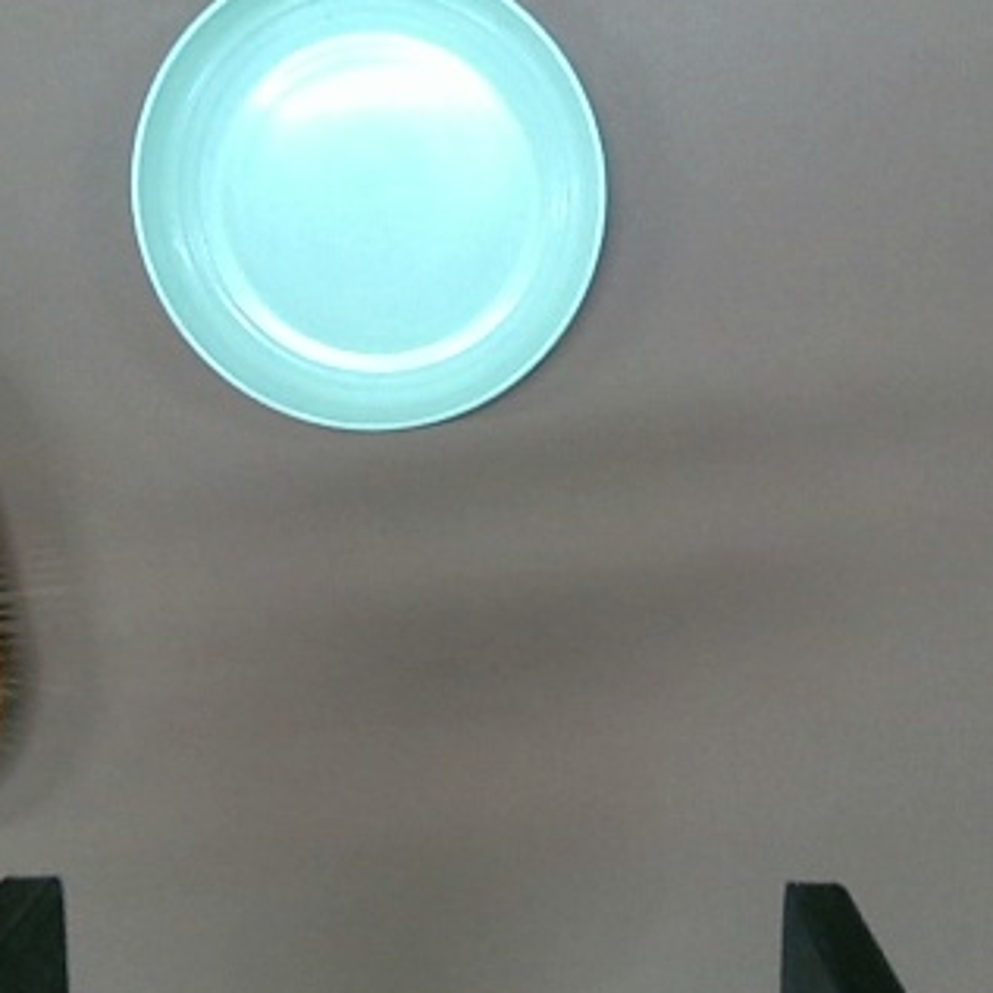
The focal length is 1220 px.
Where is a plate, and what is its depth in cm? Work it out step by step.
Location: (364, 145)
Endpoints: (133, 189), (603, 189)
Size in pixels = 603 - 133 = 470 px
Real size ≈ 19.5 cm
Depth = focal length · real size / size in pixels = 1220 · 19.5 / 470 = 50.6 cm
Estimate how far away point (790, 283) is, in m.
0.531
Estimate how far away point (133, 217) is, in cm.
53.0
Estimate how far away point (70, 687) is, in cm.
57.8
